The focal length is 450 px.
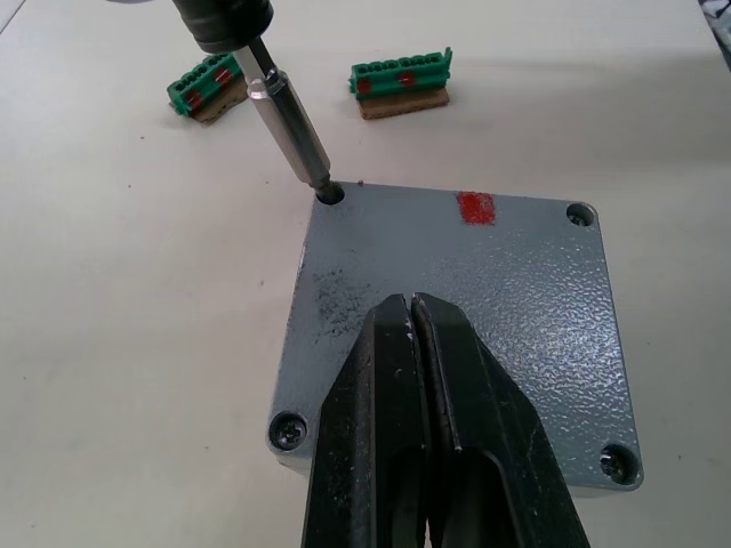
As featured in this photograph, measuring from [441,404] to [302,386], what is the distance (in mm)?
36

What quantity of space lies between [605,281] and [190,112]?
177 millimetres

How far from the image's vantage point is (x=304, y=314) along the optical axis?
3.86 inches

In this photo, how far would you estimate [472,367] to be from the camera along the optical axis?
0.07 meters

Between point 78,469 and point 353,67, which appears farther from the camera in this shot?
point 353,67

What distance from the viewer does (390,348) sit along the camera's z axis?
0.245ft

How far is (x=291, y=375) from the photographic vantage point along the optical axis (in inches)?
3.60

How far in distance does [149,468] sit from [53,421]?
0.114 ft

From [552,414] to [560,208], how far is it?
5.3 cm

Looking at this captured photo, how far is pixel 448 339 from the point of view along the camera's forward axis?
77 mm

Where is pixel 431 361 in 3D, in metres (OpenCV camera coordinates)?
(0.011, 0.015, 0.074)

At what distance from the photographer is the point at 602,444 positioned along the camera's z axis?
86 mm

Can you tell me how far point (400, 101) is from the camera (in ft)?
0.65

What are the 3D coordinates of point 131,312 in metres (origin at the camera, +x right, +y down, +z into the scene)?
(-0.079, 0.013, 0.149)

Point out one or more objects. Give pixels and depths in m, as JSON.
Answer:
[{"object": "lid", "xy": [491, 308], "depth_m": 0.100}]

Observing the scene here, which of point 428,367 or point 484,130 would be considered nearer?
point 428,367

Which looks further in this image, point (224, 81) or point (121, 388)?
point (224, 81)

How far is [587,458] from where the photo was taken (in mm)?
85
